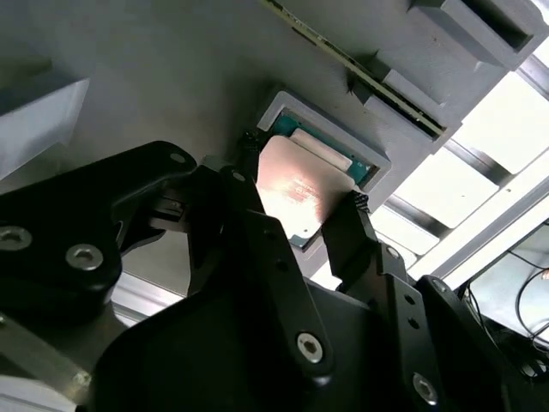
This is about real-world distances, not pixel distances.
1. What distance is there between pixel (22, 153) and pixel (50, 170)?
4.1cm.
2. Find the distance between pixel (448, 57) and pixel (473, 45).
1.6cm.
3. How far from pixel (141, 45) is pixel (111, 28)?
1.2cm.
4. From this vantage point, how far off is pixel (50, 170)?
16.1cm.
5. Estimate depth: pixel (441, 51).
12.9cm.
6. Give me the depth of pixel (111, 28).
12.8cm.
